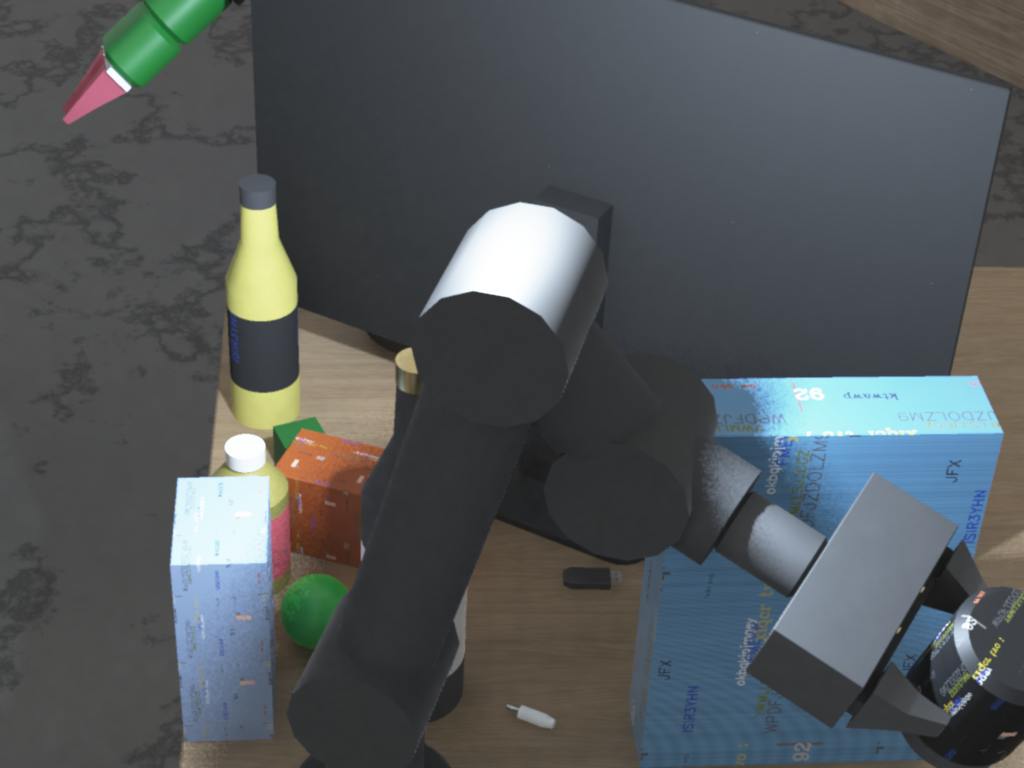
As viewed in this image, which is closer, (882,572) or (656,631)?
(882,572)

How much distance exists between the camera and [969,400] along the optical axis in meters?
1.262

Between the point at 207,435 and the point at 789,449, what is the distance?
6.917ft

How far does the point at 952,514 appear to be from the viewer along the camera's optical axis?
1274mm

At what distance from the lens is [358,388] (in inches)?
69.00

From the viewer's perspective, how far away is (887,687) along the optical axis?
1088mm

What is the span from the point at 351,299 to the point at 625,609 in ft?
1.212

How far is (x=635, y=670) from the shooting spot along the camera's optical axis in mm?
1409

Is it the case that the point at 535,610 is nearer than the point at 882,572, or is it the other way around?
the point at 882,572

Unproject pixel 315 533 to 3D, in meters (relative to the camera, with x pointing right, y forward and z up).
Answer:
(-0.157, 1.548, -0.119)

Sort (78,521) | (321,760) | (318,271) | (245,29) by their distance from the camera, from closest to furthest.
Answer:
1. (321,760)
2. (318,271)
3. (78,521)
4. (245,29)

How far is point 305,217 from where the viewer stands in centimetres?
165.3

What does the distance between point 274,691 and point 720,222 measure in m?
0.480

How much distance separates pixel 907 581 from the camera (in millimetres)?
1124

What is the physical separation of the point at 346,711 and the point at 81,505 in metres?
1.937

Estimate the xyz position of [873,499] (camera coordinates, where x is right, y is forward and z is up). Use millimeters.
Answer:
(215, 1153, -69)

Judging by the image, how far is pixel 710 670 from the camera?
1.342 m
